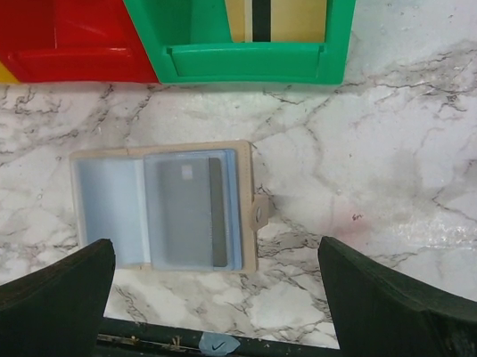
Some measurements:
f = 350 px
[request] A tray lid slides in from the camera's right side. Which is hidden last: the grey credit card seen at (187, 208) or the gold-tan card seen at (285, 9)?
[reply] the grey credit card
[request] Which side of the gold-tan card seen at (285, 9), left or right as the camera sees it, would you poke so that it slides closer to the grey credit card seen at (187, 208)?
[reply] right
